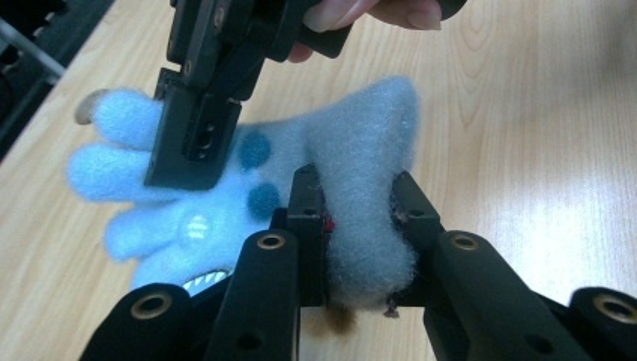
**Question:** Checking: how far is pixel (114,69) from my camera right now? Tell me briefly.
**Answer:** Maybe 15.3 inches.

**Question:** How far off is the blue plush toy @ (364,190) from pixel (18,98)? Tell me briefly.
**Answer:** Roughly 82.5 inches.

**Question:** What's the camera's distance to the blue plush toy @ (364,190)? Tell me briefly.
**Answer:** Close to 3.3 inches.

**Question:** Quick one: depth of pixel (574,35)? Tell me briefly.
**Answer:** 10.0 inches or so.

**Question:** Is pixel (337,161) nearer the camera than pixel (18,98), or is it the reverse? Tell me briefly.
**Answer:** Pixel (337,161) sits closer.

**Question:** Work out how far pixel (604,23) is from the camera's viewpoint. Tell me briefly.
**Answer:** Around 9.9 inches.

